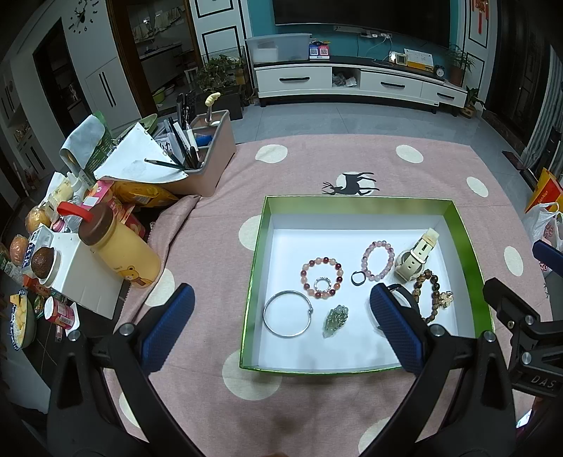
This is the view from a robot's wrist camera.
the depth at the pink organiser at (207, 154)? ~35.7 cm.
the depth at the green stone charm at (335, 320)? ~22.7 cm.
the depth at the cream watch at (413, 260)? ~22.1 cm.
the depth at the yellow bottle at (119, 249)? ~22.9 cm.
